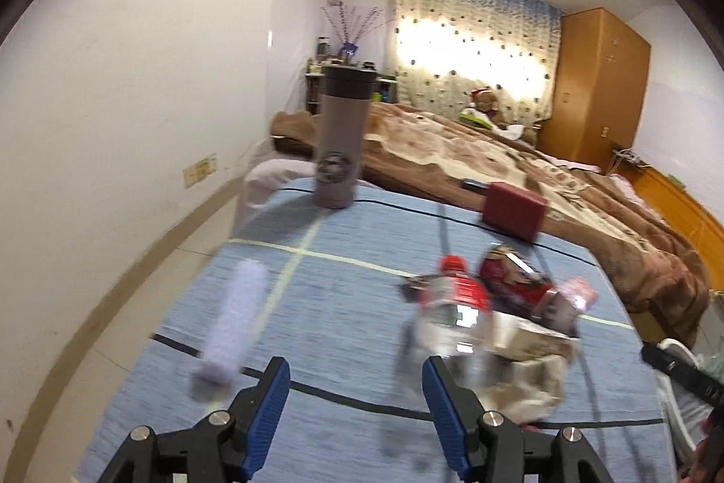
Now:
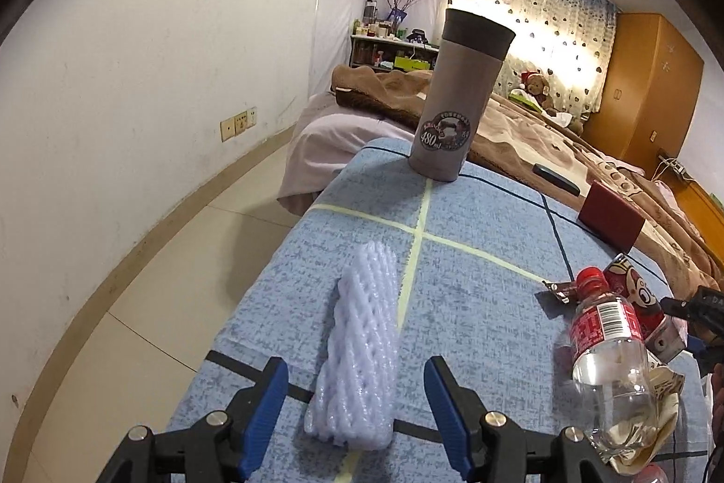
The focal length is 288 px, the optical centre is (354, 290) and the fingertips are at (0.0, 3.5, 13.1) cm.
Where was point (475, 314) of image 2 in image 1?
[328, 303]
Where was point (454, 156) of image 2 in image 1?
[344, 186]
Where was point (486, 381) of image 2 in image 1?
[326, 347]
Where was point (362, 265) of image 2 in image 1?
[233, 274]
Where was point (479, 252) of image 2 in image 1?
[347, 259]
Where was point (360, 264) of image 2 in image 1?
[232, 274]
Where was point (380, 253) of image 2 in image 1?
[253, 267]
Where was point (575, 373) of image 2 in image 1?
[418, 341]
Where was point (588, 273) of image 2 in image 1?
[445, 262]
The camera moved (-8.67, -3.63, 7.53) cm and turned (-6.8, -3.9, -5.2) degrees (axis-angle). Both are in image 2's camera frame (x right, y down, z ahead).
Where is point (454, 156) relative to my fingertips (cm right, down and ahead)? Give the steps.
In image 1: (344, 186)
Lens distortion: too large to triangulate
Depth by eye ≈ 27.4 cm
Right of the camera ≈ 10.9 cm
Down from the camera ≈ -14.5 cm
Offset = (right, down, depth) - fingertips = (10.9, -14.5, 27.4) - (0.0, 3.5, 13.1) = (10.9, -18.0, 14.3) cm
Is that point where the fingertips would close? no
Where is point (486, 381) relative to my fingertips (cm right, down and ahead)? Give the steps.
In image 1: (326, 347)
Lens distortion: too large to triangulate
Depth by eye ≈ 15.1 cm
Right of the camera ≈ 7.8 cm
Down from the camera ≈ 5.3 cm
Offset = (right, down, depth) - fingertips = (7.8, 5.3, 15.1) - (0.0, 3.5, 13.1) = (7.8, 1.8, 2.0) cm
Is that point where the fingertips would close? no
